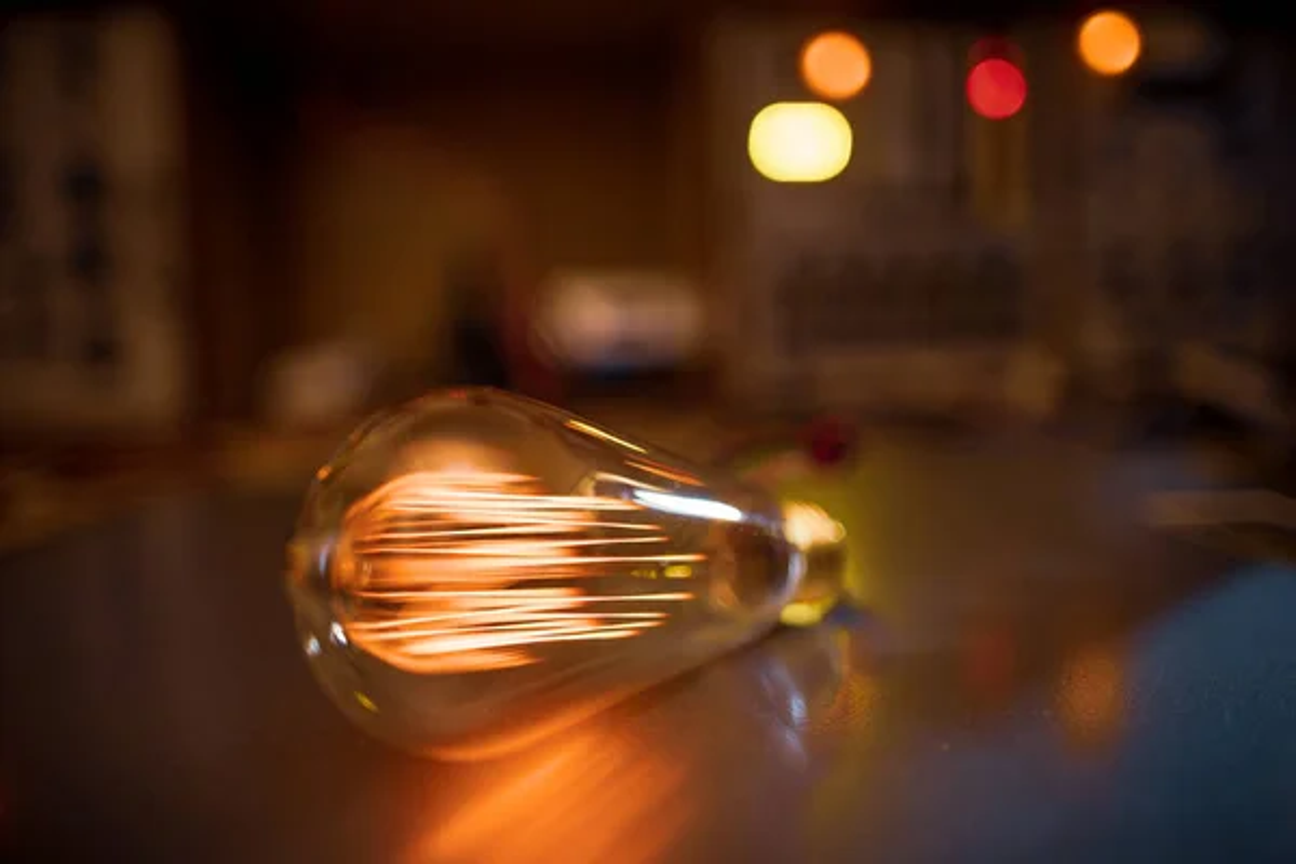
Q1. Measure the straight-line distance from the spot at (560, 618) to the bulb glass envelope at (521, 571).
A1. Close to 1.1 cm.

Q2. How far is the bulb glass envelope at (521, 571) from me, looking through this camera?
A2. The camera is 26.6 cm from the bulb glass envelope at (521, 571).

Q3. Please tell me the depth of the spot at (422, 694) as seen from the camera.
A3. Maybe 25.4 cm.

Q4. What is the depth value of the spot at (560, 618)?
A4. Close to 26.3 cm.

